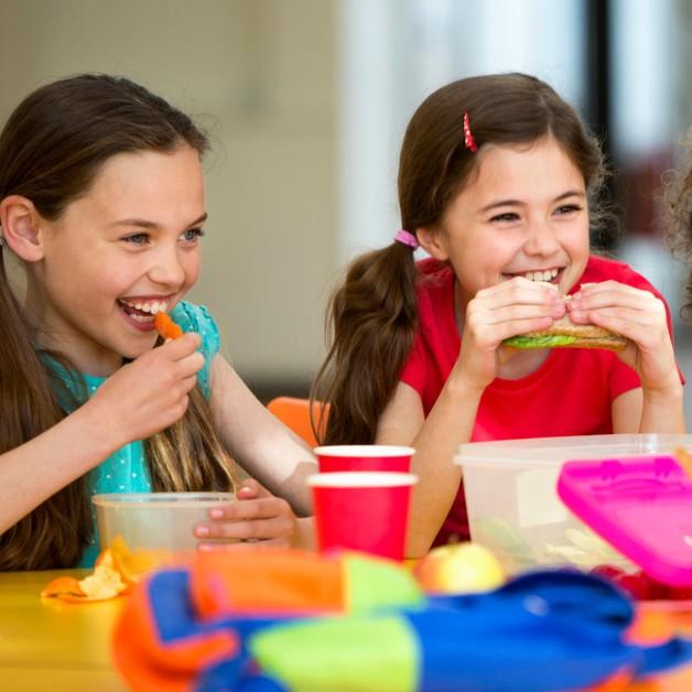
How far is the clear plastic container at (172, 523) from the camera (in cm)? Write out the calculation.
Edges: (92, 499), (235, 499)
Real size: about 10.6 cm
Size in the image = 235 - 92 = 143 px
Focal length: about 3450 px
Distance = focal length * real size / size in the image = 3450 * 10.6 / 143 = 255.7 cm
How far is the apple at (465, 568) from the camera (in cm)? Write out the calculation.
Edges: (415, 576), (500, 562)
Real size: about 5.7 cm
Size in the image = sqrt((500 - 415)^2 + (576 - 562)^2) = 86 px
Distance = focal length * real size / size in the image = 3450 * 5.7 / 86 = 228.7 cm
